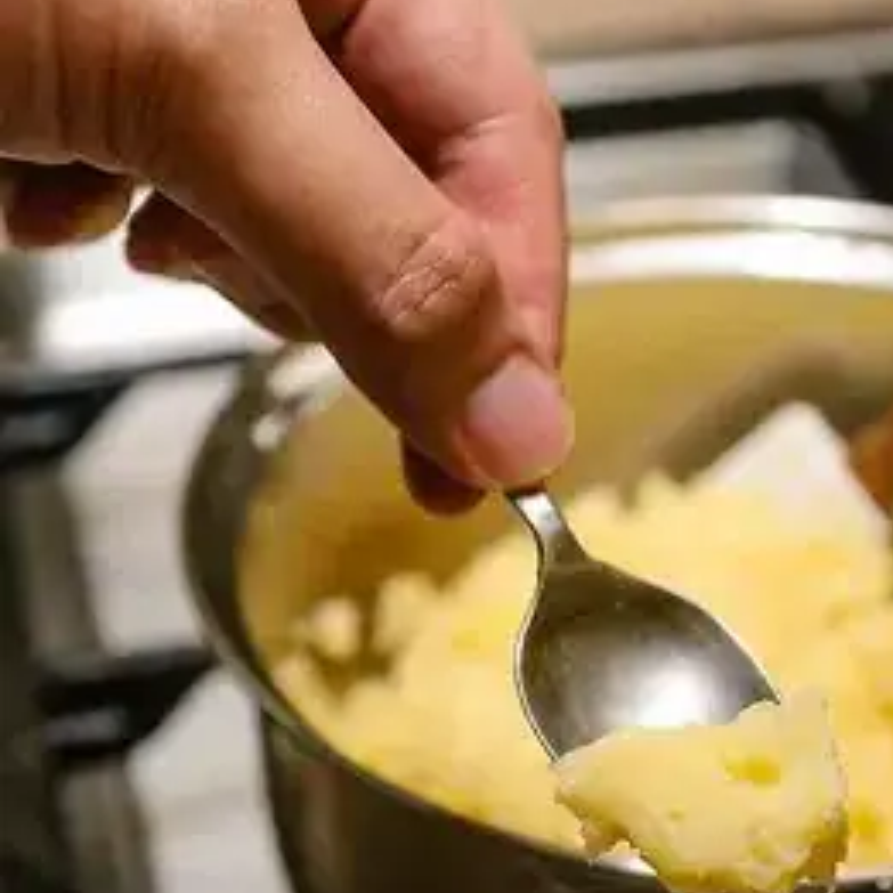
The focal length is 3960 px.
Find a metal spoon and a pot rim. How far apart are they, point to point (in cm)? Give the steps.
Metal spoon: at (617, 648), depth ≈ 54.6 cm
Pot rim: at (850, 227), depth ≈ 65.3 cm
Difference in the image plane ≈ 7.5 cm
Depth difference = 65.3 - 54.6 = 10.7 cm
Distance = √(difference in the image plane² + depth difference²) = √(7.5² + 10.7²) = 13.1 cm
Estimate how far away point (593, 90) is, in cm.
75.2
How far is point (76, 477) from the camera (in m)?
0.676
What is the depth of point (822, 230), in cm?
65.3
